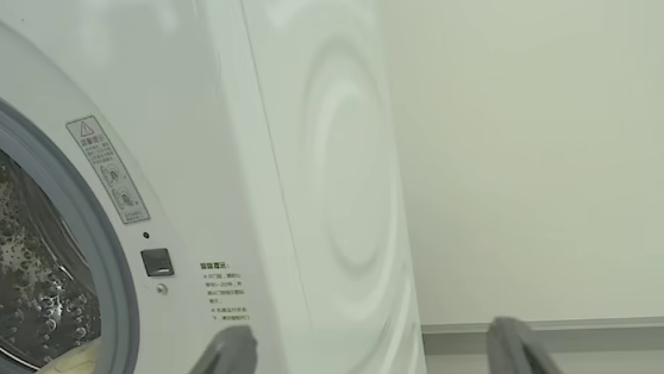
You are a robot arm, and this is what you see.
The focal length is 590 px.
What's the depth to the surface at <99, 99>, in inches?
16.3 in
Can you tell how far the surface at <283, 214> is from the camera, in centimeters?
44.1 cm
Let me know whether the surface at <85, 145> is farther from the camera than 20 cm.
yes
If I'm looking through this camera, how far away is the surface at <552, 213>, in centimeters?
100.4 cm
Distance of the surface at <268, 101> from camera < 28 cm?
no
